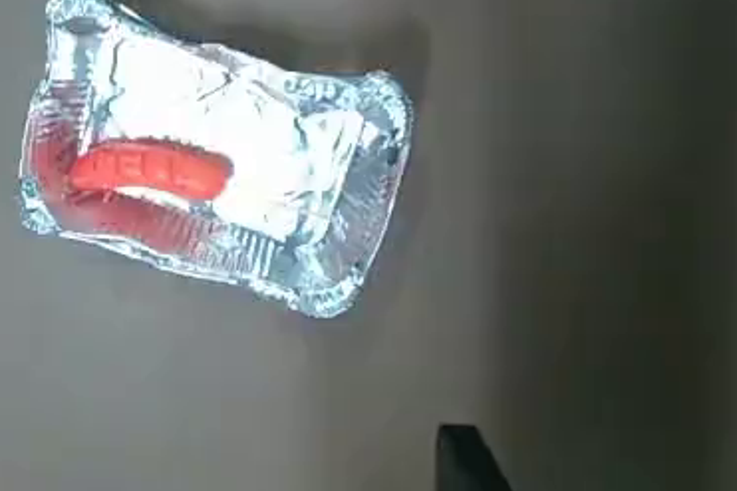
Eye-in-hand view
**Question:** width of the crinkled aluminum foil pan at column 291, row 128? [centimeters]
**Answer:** 14.3 centimeters.

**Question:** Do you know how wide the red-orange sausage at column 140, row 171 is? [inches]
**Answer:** 1.3 inches.

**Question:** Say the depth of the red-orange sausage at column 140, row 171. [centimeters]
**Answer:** 49.5 centimeters.

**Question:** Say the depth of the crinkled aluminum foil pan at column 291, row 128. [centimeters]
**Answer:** 47.1 centimeters.

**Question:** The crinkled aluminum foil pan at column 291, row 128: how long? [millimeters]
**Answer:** 231 millimeters.

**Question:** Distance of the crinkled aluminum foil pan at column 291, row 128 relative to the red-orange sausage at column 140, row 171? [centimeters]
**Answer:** 10.2 centimeters.

